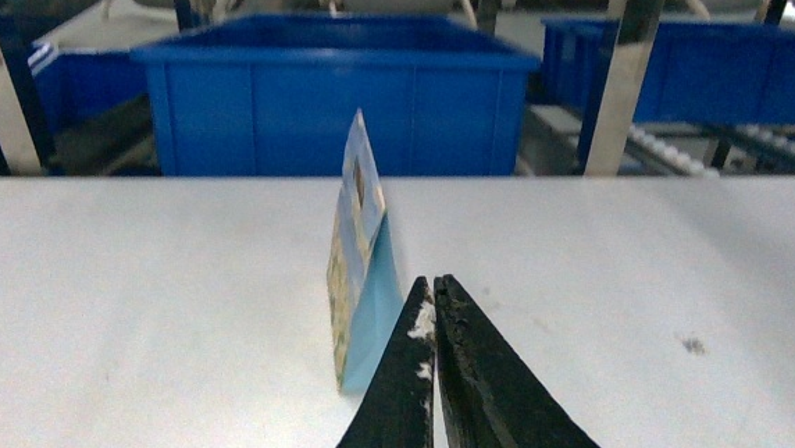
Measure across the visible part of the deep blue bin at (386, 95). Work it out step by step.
Actual size: about 43.1 cm
Edges: (150, 95), (523, 95)
Apparent size = 523 - 150 = 373 px
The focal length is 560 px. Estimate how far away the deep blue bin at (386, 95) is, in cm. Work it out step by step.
Distance = focal length * actual size / apparent size = 560 * 43.1 / 373 = 64.7 cm
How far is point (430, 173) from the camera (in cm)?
68.7
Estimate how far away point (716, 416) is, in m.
0.369
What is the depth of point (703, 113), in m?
1.025
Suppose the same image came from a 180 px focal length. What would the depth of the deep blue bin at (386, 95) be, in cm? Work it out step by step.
Distance = focal length * actual size / apparent size = 180 * 43.1 / 373 = 20.8 cm
